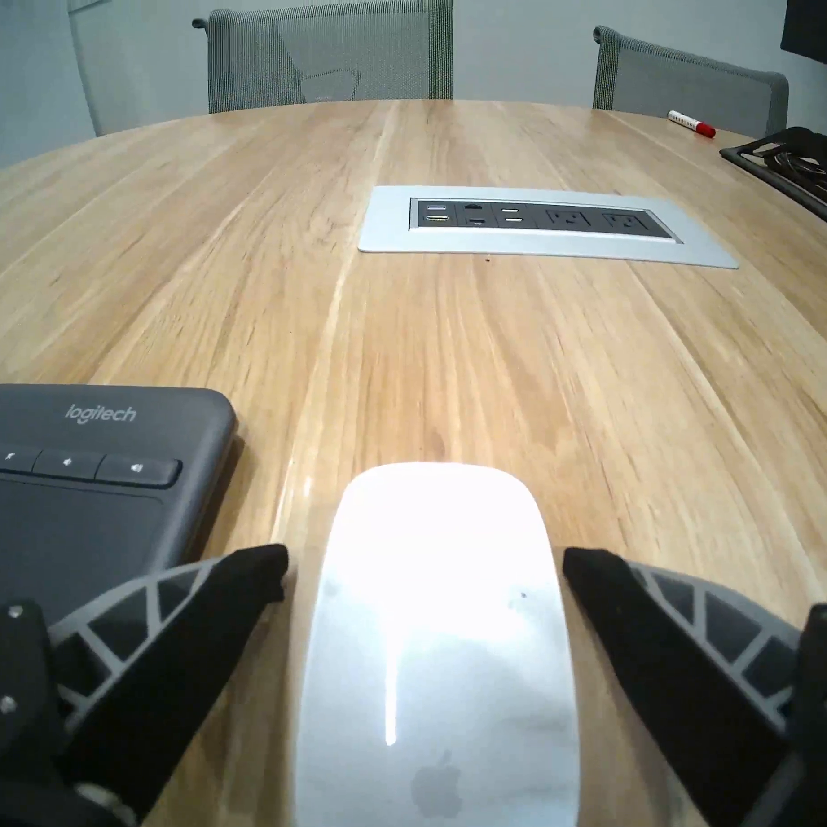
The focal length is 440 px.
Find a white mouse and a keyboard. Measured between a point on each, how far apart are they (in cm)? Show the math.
White mouse: pixel (439, 768), depth: about 7.5 cm
Keyboard: pixel (44, 493), depth: about 11.4 cm
Gap in the image plane: about 12.4 cm
Depth gap = 11.4 - 7.5 = 3.9 cm
Total distance = sqrt(gap in the image plane^2 + depth gap^2) = sqrt(12.4^2 + 3.9^2) = 13.0 cm
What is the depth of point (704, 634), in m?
0.066
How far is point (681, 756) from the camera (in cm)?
6.4
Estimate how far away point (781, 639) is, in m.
0.060
